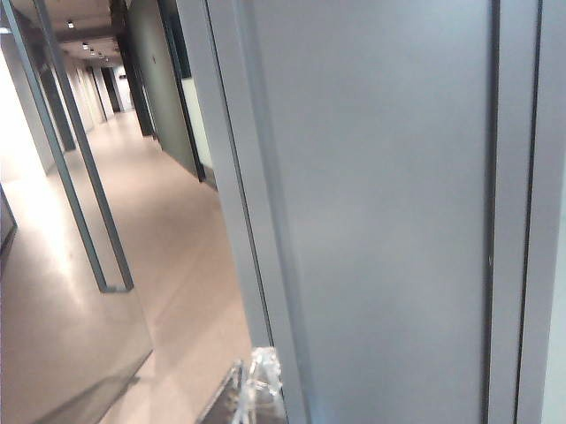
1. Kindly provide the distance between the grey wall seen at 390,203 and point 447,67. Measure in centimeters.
About 12.7 cm.
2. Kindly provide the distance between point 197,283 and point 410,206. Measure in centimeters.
About 222.8 cm.
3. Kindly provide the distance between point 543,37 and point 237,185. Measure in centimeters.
About 27.8 cm.
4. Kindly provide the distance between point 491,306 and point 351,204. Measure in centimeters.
About 17.0 cm.
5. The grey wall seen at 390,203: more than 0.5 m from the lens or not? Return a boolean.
False
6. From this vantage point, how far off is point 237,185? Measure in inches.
About 15.4 in.
